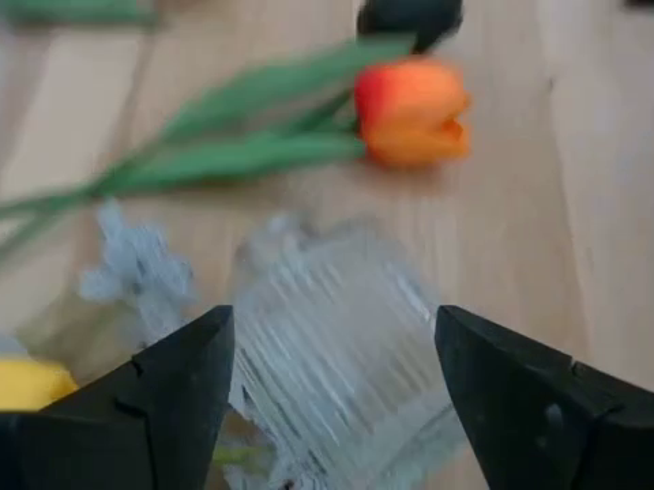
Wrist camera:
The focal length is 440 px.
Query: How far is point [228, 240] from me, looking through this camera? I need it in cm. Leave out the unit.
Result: 17.2
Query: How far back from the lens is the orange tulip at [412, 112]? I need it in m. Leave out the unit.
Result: 0.168
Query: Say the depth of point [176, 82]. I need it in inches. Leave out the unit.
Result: 7.7
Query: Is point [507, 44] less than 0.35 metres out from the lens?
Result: Yes
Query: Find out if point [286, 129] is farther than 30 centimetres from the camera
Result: No
